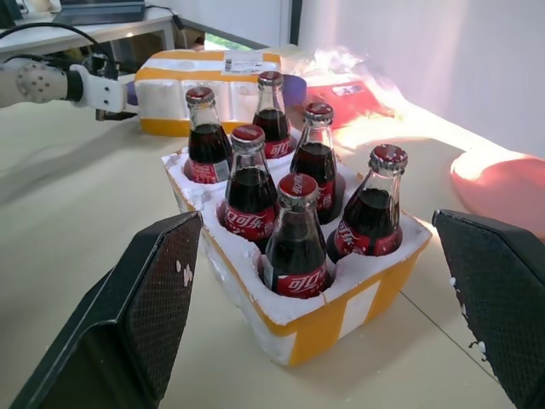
[request] Check if the point at [387, 321] is closer to camera than the point at [275, 313]. Return JSON.
[reply] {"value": false}
[request] Check if the point at [285, 244] is closer to camera than the point at [238, 85]. Return JSON.
[reply] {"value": true}
[request] Check if the point at [71, 150] is closer to camera than the point at [207, 226]. Return JSON.
[reply] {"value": false}
[request] Judging from the image, how far is the point at [285, 244] from the point at [71, 150], in inches? Roughly is fine. Return JSON.
[reply] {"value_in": 20}
[request] Can you measure the point at [275, 313] to the point at [207, 226], in inches? Roughly is fine. Return JSON.
[reply] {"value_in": 4}
[request] Next, the distance between the point at [238, 85] and the point at [521, 263]. Measure in inches. Roughly is fine. Return JSON.
[reply] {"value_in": 21}
